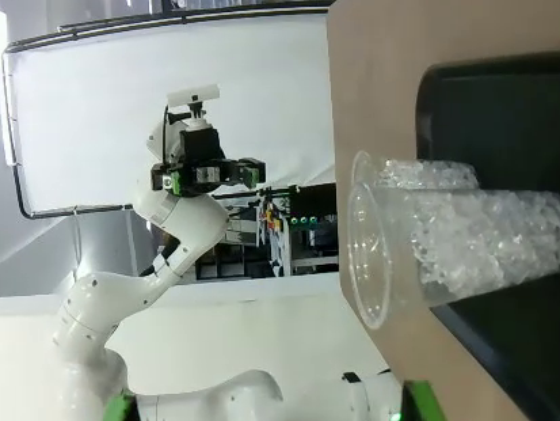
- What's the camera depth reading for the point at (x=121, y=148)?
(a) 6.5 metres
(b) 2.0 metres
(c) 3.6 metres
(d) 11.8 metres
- b
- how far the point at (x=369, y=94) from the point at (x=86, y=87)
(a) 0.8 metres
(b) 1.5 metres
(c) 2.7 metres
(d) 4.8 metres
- b
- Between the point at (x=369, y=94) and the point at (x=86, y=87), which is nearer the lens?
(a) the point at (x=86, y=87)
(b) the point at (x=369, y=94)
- b
